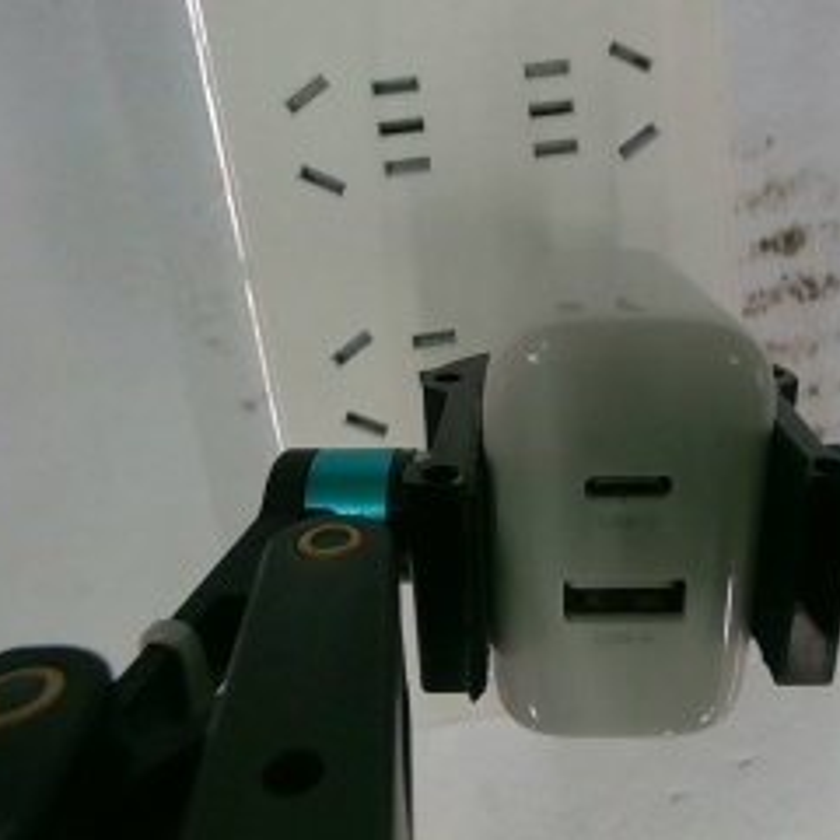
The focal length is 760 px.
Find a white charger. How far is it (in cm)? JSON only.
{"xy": [628, 400], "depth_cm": 8.4}
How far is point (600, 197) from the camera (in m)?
0.13
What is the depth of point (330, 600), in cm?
6.5
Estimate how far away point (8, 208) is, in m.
0.15
